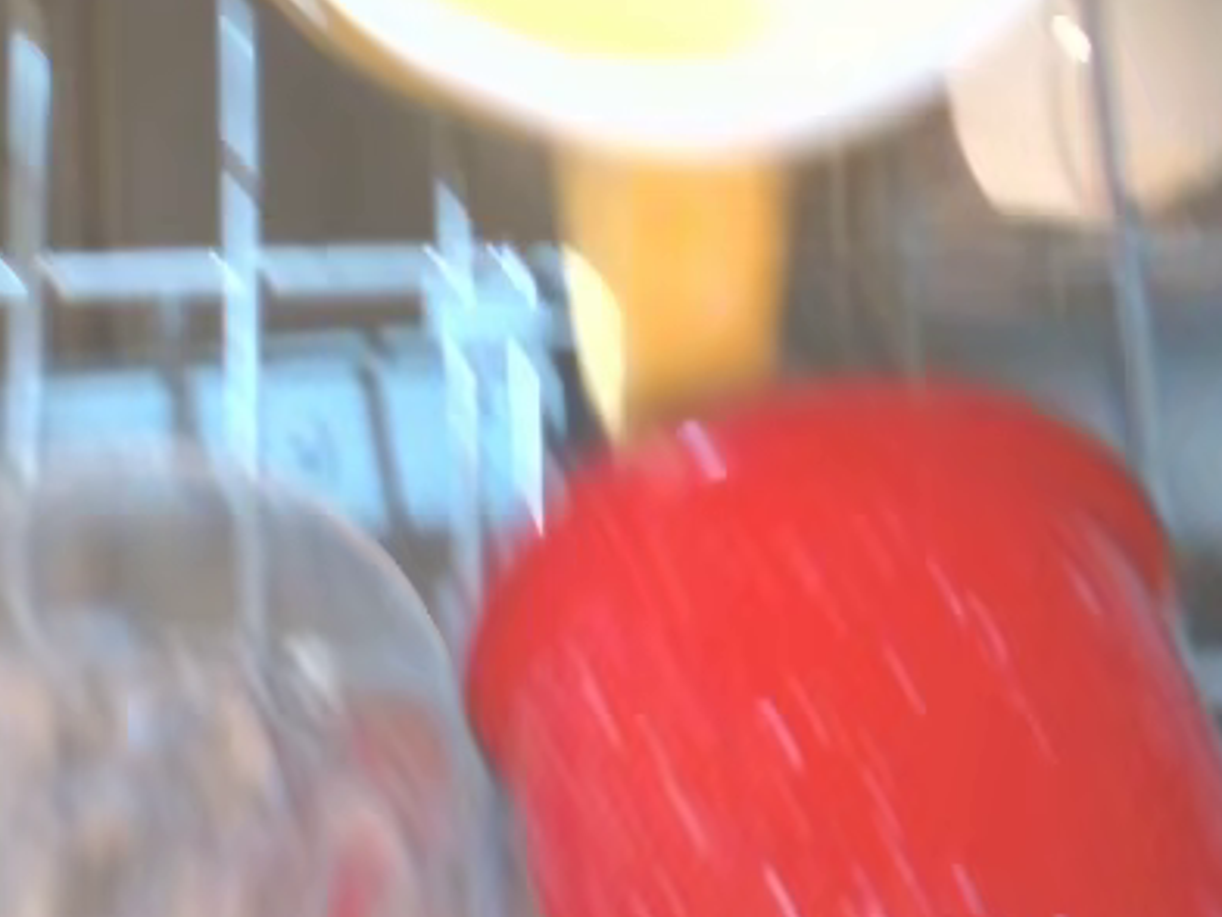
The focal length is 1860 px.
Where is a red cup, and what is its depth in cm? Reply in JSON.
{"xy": [849, 734], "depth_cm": 19.7}
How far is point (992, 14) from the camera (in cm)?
16.8
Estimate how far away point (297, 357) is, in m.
0.316
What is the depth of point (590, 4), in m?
0.169
